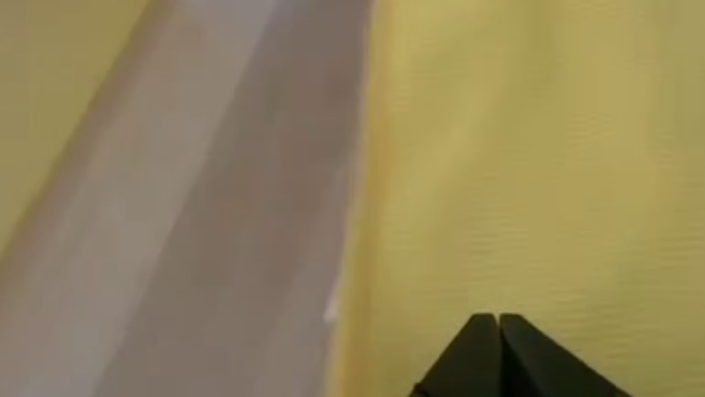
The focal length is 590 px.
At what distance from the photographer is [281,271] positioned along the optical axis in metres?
0.17

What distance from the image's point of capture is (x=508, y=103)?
14.6 cm

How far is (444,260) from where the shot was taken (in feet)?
0.44

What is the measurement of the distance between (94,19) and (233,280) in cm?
12.4

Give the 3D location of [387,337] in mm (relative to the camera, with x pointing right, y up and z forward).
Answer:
(8, -31, 130)

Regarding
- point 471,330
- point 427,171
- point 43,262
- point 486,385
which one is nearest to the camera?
point 486,385

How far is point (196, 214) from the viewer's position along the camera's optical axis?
0.622 feet

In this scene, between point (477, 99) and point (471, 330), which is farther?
point (477, 99)

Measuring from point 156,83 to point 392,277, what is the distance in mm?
135

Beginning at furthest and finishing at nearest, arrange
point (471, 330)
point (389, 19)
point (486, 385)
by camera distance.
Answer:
point (389, 19) → point (471, 330) → point (486, 385)

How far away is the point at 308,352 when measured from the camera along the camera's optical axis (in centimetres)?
15.1

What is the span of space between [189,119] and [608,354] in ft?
0.51

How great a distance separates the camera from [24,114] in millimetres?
217

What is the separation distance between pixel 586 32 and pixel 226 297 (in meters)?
0.12

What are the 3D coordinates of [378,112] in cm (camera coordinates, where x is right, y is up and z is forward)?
(0.7, 2.3, 16.0)

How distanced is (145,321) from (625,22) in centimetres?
15.4

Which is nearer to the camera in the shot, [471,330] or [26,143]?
[471,330]

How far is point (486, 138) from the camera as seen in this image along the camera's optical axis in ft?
0.47

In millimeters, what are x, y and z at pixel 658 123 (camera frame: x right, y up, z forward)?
(71, 18, 130)

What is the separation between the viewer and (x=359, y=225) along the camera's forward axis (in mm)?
146

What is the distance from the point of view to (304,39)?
0.686ft

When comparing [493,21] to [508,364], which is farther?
[493,21]

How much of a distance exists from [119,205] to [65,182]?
30mm
